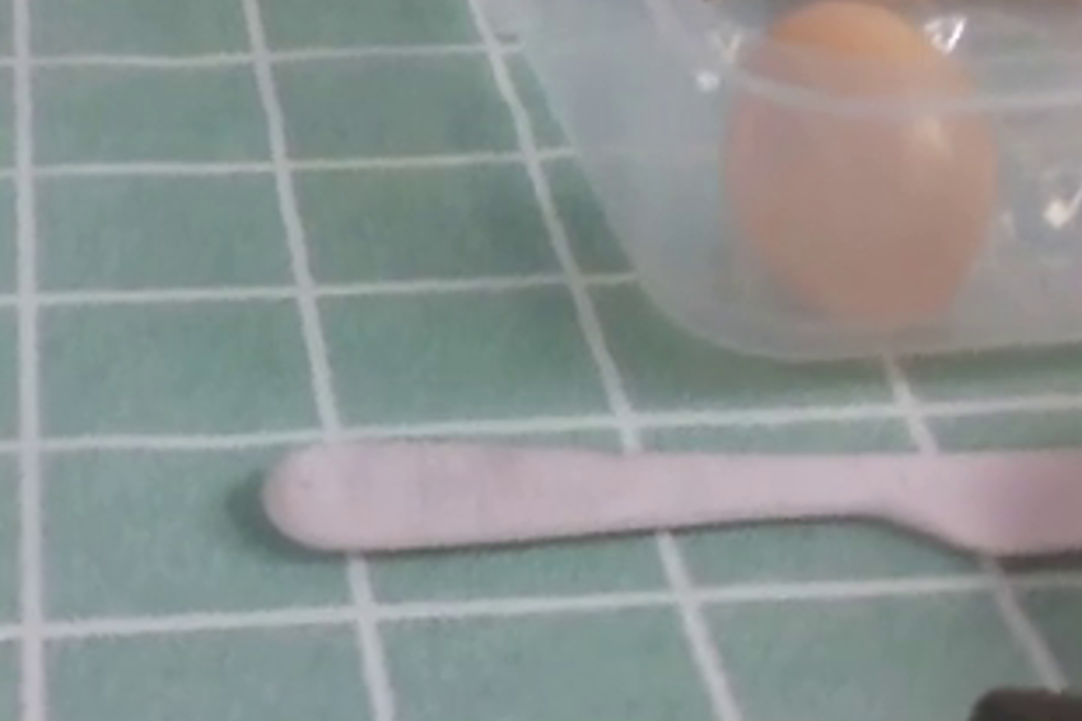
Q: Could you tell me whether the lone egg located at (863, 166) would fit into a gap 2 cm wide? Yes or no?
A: No
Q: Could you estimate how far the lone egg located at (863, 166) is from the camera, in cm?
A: 31.1 cm
